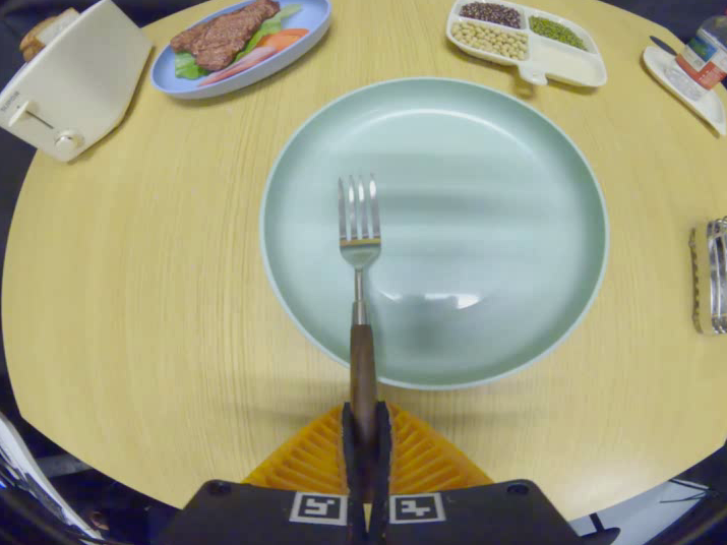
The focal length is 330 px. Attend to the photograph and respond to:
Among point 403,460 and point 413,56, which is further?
point 413,56

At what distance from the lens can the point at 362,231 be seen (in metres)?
0.188

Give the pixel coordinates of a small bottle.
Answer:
(714,48)

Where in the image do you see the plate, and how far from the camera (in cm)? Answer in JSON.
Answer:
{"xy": [512, 195], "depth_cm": 18.4}

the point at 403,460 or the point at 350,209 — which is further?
the point at 350,209

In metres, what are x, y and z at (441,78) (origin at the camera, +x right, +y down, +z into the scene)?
(0.051, -0.148, 0.177)

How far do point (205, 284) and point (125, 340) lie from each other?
0.095m

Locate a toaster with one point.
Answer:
[70, 83]

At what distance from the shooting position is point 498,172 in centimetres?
18.7

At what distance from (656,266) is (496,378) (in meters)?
0.165

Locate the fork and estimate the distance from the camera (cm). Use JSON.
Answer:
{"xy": [360, 236], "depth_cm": 18.7}

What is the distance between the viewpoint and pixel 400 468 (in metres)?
0.089

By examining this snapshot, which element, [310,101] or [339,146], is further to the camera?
[310,101]

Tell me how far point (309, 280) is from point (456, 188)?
108 millimetres

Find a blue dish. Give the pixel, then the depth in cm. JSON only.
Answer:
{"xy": [243, 43], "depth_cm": 22.3}

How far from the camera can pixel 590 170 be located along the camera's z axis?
15.6cm

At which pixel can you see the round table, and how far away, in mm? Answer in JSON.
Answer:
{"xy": [126, 277], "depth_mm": 208}

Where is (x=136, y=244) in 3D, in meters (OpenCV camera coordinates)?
(-0.179, -0.023, 0.212)

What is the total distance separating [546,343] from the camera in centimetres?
15.3

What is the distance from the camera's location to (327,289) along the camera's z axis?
18.4cm

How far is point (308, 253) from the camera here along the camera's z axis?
18.8 cm

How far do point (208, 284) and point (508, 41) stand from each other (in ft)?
1.133

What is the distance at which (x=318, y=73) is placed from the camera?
0.230 metres
